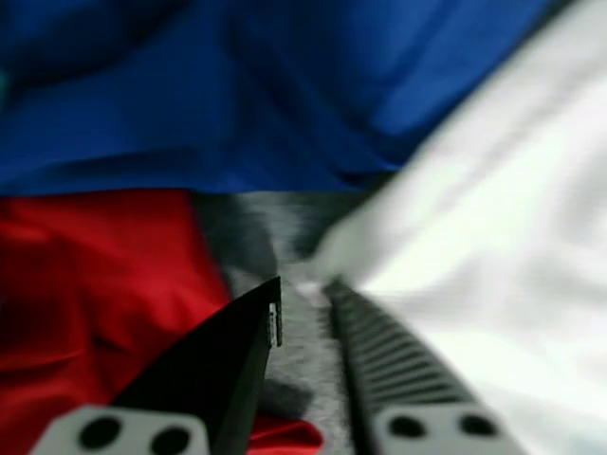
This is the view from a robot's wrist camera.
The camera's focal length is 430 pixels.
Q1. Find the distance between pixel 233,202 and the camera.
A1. Pixel 233,202 sits about 11 cm away.

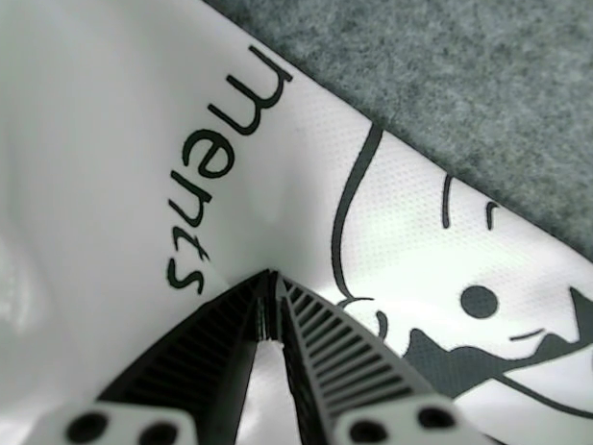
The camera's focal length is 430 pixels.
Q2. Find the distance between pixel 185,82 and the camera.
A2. Pixel 185,82 sits about 13 cm away.

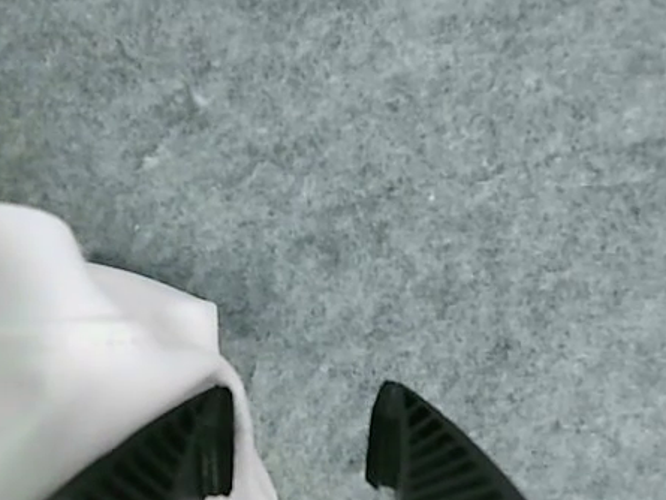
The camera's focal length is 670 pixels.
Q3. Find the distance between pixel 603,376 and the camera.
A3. Pixel 603,376 sits about 17 cm away.

